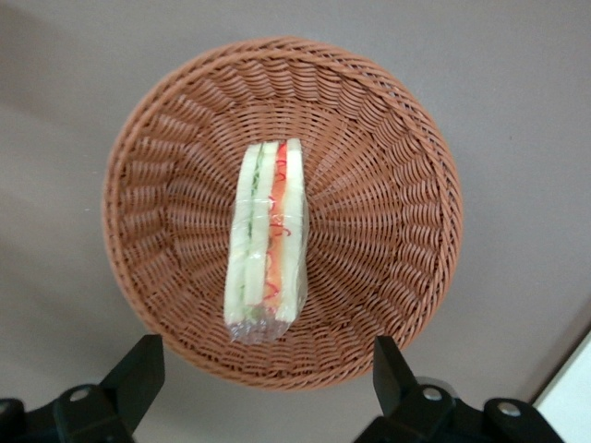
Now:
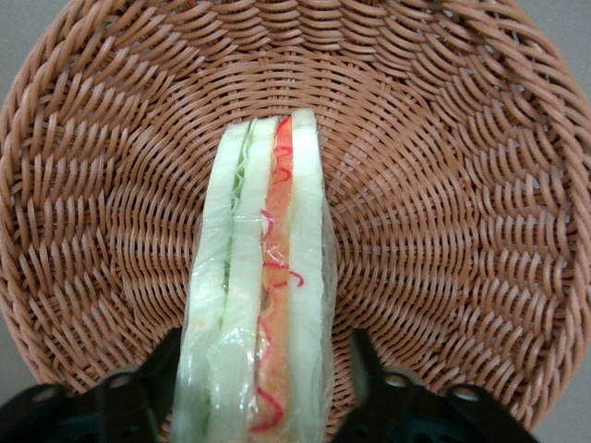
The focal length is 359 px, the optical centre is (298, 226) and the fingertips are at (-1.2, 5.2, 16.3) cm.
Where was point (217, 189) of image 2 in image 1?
[244, 184]
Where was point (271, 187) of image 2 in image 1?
[274, 184]
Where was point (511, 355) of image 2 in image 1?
[414, 288]
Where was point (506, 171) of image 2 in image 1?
[412, 178]
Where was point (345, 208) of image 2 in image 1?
[318, 197]
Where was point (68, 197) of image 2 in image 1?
[147, 185]
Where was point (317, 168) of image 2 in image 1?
[300, 174]
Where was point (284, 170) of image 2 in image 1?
[282, 174]
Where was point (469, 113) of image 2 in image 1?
[392, 143]
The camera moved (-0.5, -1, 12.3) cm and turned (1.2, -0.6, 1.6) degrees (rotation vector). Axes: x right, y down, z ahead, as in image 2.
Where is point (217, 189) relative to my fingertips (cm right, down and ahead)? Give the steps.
Match in image 1: (244, 184)
Lens distortion: small
Without the rotation = (244, 184) rotated by (-1.2, 0.6, -1.6) degrees = (247, 193)
Disparity in x = 247 - 217 = 30 px
Pixels from centre = 247 - 298 = -51 px
Depth = (focal length · move right - pixels from centre · move ahead) / disparity = (359 · (-0.5) - (-51) · 12.3) / 30 = (-179.5 - (-627.3)) / 30 = 447.8 / 30 = 14.9 cm
Right of the camera = (x - centre x) · depth / focal length = (217 - 298) · 14.9 / 359 = -3.4 cm
Down from the camera = (y - centre y) · depth / focal length = (189 - 226) · 14.9 / 359 = -1.5 cm
Offset = (right, down, depth) - fingertips = (-3.4, -1.5, 14.9) - (-1.2, 5.2, 16.3) = (-2.2, -6.7, -1.4) cm
Between the fingers? no
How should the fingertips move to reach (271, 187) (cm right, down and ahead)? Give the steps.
Match in image 1: (274, 184)
Lens distortion: small
Without the rotation = (274, 184) rotated by (-1.2, 0.6, -1.6) degrees = (277, 192)
Disparity in x = 277 - 271 = 6 px, too small to triangulate
Depth by eye ≈ 14.6 cm
Right of the camera = (x - centre x) · depth / focal length = (271 - 298) · 14.6 / 359 = -1.1 cm
Down from the camera = (y - centre y) · depth / focal length = (187 - 226) · 14.6 / 359 = -1.6 cm
Offset = (right, down, depth) - fingertips = (-1.1, -1.6, 14.6) - (-1.2, 5.2, 16.3) = (0.1, -6.8, -1.7) cm
Between the fingers? no
